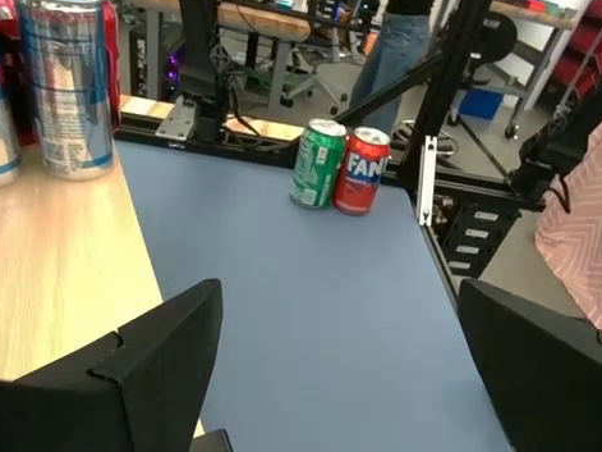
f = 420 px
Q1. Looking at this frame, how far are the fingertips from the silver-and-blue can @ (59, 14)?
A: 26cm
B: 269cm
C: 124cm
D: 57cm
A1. A: 26cm

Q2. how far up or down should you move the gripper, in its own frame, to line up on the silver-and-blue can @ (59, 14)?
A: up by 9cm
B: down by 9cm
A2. A: up by 9cm

